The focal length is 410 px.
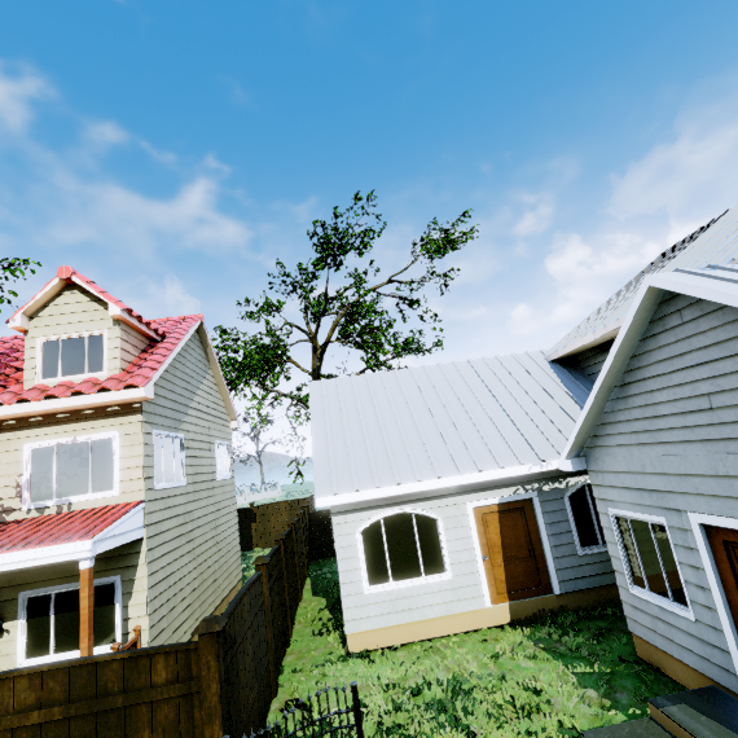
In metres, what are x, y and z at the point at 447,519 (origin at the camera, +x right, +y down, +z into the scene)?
(1.81, 3.51, 9.70)

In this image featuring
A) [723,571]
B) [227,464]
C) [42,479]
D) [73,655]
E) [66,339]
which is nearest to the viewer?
[723,571]

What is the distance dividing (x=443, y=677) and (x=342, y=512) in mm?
3614

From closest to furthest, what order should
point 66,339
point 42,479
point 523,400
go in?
point 42,479 → point 66,339 → point 523,400

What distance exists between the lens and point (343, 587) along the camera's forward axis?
923cm

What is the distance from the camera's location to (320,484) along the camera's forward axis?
946cm

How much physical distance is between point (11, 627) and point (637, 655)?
11.9m

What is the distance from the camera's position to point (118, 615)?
8445 mm

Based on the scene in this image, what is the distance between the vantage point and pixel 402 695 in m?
7.35

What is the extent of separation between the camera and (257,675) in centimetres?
690

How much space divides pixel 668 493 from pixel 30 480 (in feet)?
39.5

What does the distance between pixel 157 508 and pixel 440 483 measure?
6522 mm

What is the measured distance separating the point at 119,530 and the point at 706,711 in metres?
9.41

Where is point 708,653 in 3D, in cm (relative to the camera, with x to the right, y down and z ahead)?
(464, 389, 580)

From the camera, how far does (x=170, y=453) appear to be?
1078 cm

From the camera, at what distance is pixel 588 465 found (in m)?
7.93

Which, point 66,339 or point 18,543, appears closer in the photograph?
point 18,543

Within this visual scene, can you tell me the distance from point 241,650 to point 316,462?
4.36 meters

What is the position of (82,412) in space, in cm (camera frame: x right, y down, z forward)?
(-648, 99, 926)

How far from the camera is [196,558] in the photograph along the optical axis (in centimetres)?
1153

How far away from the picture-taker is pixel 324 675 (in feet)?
27.5

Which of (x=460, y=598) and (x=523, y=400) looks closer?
(x=460, y=598)

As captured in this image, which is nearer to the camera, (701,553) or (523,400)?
(701,553)
